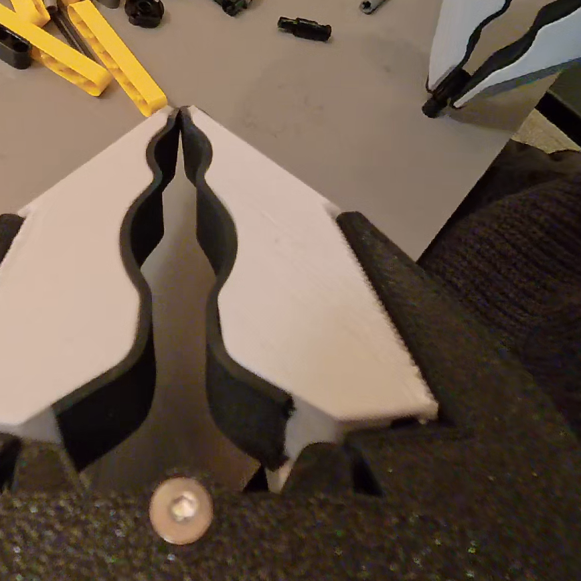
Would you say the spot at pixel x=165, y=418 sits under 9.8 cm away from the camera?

No

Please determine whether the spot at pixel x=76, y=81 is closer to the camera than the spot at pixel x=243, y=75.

Yes

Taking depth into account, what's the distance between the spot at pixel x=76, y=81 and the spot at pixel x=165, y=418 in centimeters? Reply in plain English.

It comes to 11.2 cm.

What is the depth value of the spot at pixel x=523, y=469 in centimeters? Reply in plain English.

It's about 7.1 cm away.

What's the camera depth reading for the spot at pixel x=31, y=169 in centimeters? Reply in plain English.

Close to 15.2 cm.

